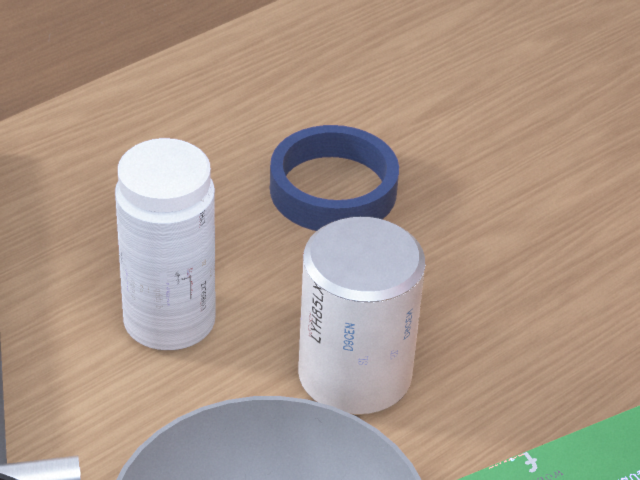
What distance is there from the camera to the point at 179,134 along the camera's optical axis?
3.934 feet

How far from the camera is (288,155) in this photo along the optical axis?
1158 millimetres

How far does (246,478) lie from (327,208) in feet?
0.780

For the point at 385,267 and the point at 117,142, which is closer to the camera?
the point at 385,267

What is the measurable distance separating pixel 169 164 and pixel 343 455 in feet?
0.675

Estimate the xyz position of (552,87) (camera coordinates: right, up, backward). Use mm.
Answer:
(187, 123, -1262)

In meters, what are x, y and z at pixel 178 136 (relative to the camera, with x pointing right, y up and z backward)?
(-0.108, 0.079, -1.197)

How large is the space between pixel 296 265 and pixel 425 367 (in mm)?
127

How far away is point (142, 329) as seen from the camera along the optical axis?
3.342 ft

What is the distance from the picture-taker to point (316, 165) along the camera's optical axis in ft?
3.867

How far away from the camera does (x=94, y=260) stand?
1.094 metres

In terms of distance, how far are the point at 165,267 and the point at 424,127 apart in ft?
1.042

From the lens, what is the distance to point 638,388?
3.367 feet

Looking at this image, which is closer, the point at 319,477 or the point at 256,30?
the point at 319,477

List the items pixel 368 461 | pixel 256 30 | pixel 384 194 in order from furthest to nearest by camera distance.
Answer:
1. pixel 256 30
2. pixel 384 194
3. pixel 368 461

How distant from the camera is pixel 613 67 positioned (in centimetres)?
128.5

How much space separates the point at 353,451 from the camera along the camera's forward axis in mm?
939
